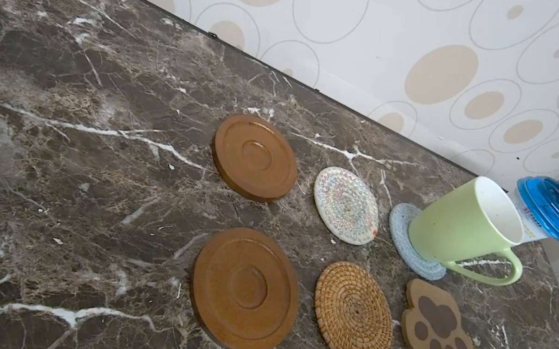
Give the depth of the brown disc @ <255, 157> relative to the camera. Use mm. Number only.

373

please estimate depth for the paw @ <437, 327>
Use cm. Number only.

39.5

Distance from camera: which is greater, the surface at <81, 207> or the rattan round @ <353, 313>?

rattan round @ <353, 313>

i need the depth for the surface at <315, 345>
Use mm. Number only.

301

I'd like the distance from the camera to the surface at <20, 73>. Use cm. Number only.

27.7

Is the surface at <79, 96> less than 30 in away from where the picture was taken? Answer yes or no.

yes

